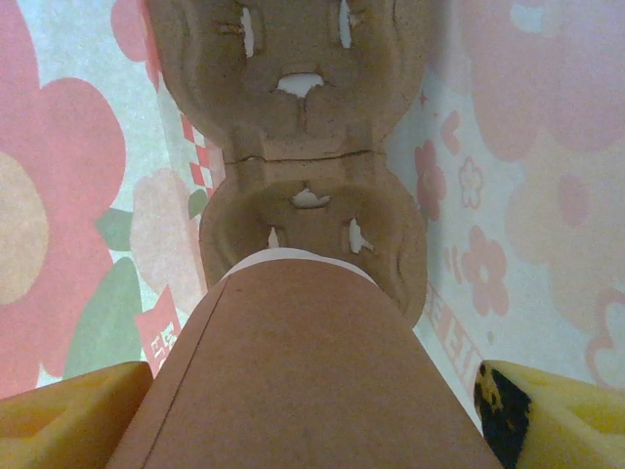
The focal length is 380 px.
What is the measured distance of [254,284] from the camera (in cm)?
9.8

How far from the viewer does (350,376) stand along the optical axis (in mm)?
68

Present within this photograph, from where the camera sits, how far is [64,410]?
68 mm

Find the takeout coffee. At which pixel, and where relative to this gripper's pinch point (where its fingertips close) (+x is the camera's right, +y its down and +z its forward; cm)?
(303, 371), offset (-0.2, -1.1, -2.5)

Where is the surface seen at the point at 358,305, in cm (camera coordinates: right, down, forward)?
(1.2, 1.6, 9.1)

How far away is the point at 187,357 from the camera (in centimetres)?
7.5

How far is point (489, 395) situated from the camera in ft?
0.28

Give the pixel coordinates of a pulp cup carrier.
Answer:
(303, 127)

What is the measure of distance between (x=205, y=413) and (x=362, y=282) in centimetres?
5.7

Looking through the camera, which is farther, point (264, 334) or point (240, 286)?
point (240, 286)

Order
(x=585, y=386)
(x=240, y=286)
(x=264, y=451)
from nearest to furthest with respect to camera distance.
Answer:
(x=264, y=451), (x=585, y=386), (x=240, y=286)

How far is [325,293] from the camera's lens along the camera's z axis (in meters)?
0.09

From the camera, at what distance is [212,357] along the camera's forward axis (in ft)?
0.24

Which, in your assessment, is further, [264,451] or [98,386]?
[98,386]

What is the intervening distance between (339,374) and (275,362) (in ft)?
0.04

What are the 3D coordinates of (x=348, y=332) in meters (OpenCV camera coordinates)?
(0.008, 0.020, 0.079)

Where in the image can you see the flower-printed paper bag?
[59, 195]

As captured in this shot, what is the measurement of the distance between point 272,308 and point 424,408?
37 mm

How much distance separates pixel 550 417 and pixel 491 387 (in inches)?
0.79

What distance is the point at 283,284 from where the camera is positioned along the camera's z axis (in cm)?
9.6
